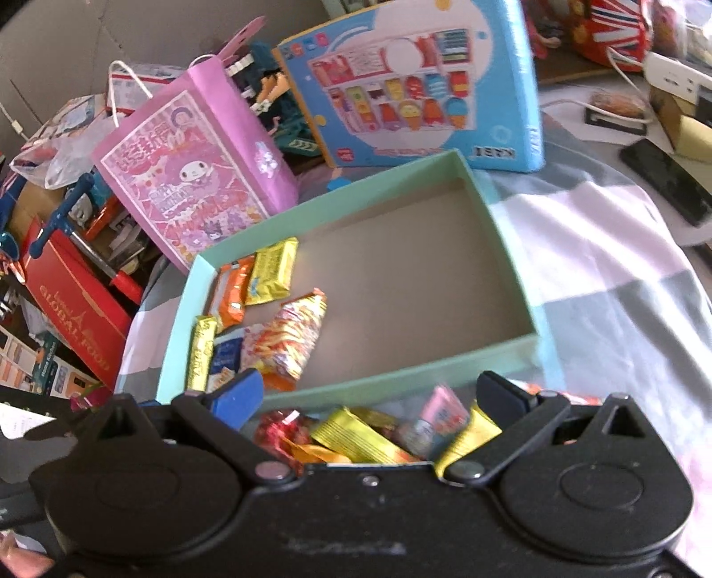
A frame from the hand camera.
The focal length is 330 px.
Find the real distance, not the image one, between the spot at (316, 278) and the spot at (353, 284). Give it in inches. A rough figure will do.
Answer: 2 inches
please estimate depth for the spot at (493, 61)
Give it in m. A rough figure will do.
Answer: 0.26 meters
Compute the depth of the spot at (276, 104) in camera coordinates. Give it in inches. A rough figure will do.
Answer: 23 inches
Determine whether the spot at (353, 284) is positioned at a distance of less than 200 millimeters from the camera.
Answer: No
